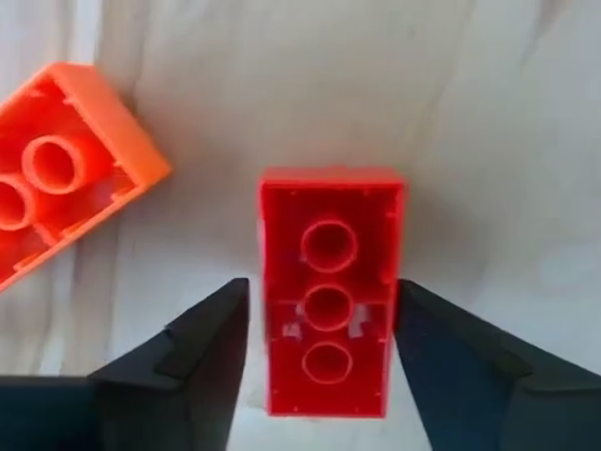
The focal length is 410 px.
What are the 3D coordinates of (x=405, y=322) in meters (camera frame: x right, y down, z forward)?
(0.025, 0.023, 0.096)

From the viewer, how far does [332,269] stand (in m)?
0.089

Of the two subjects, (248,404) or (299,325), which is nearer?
(299,325)

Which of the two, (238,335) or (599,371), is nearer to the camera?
(238,335)

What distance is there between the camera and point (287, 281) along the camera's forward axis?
9.4cm

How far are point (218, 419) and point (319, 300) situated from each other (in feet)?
0.114

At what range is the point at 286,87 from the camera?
10.5 cm

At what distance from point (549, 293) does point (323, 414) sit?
0.251 ft

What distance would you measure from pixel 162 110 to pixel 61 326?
0.252ft

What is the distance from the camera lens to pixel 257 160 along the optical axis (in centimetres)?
11.1

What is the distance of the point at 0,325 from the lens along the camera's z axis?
12.7cm

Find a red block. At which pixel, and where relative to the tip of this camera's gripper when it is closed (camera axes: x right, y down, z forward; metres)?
(331, 288), offset (0.000, -0.006, -0.016)

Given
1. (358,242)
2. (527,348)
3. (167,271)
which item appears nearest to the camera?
(527,348)

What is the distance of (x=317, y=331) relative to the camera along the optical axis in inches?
3.83

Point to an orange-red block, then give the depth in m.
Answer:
[18, 188], 0.091 m

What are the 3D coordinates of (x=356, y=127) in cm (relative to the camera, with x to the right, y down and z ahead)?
(1.5, -2.6, 10.8)

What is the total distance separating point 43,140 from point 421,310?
0.091 m

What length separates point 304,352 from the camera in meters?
0.099

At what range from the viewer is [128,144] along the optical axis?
0.306ft
